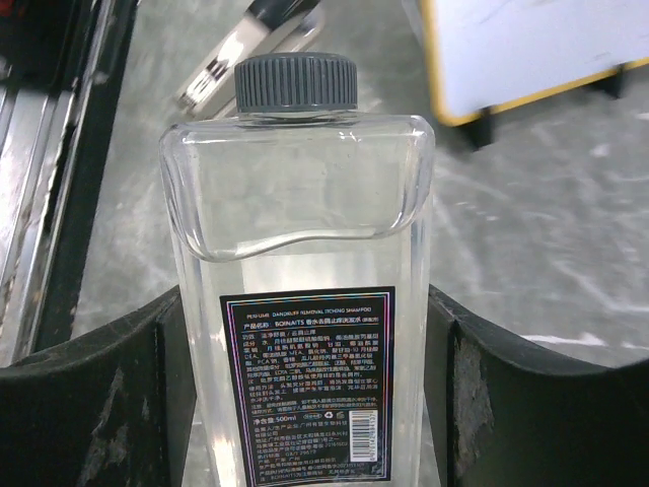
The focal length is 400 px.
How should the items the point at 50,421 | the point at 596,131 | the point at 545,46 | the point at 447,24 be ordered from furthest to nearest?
the point at 596,131
the point at 545,46
the point at 447,24
the point at 50,421

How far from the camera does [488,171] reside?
357 millimetres

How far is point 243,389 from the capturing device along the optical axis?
11.6 centimetres

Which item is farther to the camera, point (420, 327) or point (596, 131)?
point (596, 131)

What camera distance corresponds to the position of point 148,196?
0.310 meters

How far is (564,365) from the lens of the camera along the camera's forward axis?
7.0 centimetres

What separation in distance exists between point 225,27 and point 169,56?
0.178 ft

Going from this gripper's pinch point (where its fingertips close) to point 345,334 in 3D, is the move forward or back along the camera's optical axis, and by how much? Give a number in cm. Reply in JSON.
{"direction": "back", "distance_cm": 3.5}

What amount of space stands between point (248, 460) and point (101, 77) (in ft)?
1.081

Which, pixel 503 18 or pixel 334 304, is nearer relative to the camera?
pixel 334 304

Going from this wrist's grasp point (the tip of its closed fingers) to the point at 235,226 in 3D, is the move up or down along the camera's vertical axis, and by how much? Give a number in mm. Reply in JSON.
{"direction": "up", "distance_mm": 20}

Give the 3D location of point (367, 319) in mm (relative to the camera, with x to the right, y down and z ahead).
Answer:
(10, 22, 114)

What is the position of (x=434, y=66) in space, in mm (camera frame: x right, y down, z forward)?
(79, -134, 304)

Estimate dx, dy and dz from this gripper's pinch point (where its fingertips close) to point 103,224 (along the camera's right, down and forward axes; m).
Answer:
(-0.171, -0.029, 0.153)

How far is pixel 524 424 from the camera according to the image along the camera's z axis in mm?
62

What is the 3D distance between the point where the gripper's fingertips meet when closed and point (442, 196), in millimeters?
227

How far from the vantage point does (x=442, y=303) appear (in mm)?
116

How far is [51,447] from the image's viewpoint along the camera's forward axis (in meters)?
0.062

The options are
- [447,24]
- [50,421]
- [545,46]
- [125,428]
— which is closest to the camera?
[50,421]

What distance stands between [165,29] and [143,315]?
31.5cm

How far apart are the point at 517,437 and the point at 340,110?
0.086m

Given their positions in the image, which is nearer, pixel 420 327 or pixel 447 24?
pixel 420 327

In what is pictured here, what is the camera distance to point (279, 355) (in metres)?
0.114

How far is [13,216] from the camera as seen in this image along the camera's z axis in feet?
0.961

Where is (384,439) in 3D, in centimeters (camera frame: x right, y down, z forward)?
(1.6, 6.2, 12.4)

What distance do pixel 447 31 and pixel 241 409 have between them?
0.971 ft

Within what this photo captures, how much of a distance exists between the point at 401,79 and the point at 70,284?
32.0cm
